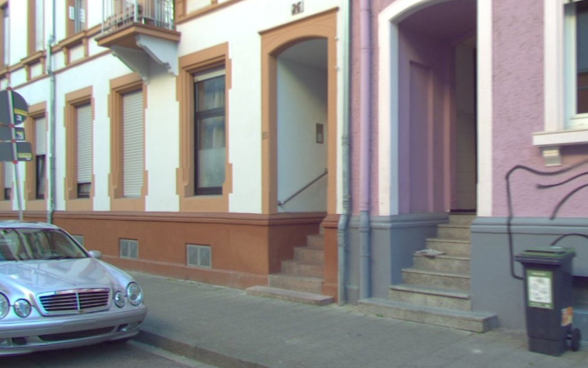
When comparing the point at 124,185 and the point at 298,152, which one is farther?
the point at 124,185

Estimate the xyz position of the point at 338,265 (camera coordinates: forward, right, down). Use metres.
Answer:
(7.59, 0.62, 1.08)

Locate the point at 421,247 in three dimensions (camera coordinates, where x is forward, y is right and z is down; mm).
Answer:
(7277, 1714, 816)

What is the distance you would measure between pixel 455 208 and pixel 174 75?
5.88 metres

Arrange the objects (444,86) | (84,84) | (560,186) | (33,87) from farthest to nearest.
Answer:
(33,87)
(84,84)
(444,86)
(560,186)

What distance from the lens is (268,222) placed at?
8.66m

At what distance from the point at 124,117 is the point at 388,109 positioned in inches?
301

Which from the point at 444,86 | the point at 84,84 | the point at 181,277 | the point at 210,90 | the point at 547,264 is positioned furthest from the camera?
the point at 84,84

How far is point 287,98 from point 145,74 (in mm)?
3810

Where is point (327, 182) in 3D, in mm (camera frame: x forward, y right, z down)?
(9601, 598, -35)

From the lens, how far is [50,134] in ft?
49.8

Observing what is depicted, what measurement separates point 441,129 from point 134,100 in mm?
7255

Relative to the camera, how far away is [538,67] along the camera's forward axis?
553 cm

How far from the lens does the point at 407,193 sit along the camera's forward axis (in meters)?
7.21

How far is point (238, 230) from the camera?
9203mm

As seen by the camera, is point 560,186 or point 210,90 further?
point 210,90

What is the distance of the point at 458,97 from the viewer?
8.10m

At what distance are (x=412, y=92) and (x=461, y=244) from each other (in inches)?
82.1

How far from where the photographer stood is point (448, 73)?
787 cm

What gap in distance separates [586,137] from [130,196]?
9.88 m

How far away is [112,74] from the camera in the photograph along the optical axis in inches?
504

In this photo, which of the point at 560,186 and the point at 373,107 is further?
the point at 373,107

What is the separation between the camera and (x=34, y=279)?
586 centimetres
